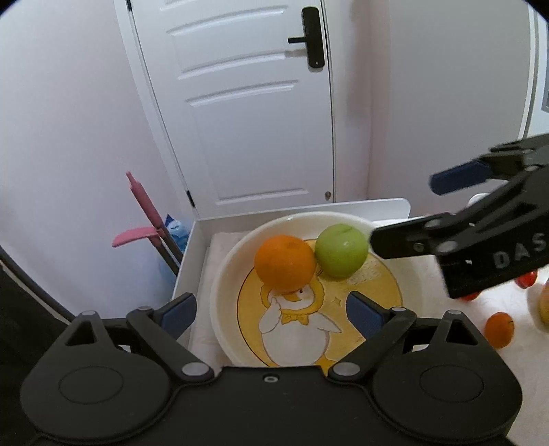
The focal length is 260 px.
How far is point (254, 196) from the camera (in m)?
1.343
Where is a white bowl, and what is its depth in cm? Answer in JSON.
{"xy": [305, 226], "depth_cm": 29.0}
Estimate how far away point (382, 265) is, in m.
0.258
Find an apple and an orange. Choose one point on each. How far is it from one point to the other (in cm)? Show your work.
Apple: at (340, 246), depth ~ 22.8 cm
Orange: at (284, 263), depth ~ 22.4 cm
Offset across the image ~ 5.3 cm
Depth offset = 22.8 - 22.4 = 0.4 cm
Straight-line distance = sqrt(offset across the image**2 + depth offset**2) = sqrt(5.3**2 + 0.4**2) = 5.3 cm
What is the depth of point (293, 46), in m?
0.813
